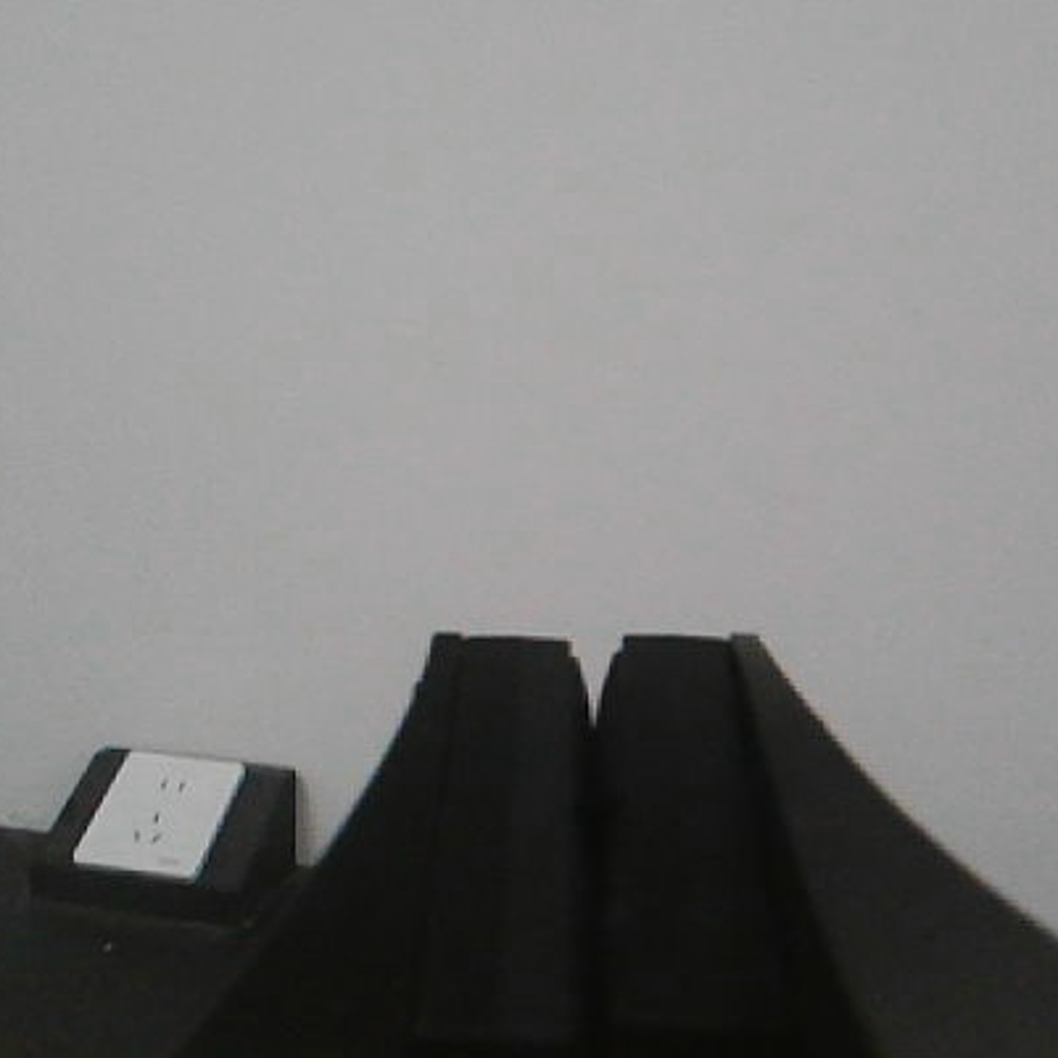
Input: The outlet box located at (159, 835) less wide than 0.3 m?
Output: yes
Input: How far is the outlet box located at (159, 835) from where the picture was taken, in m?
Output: 0.858 m
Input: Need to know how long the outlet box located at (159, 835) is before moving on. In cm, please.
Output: 15.7 cm
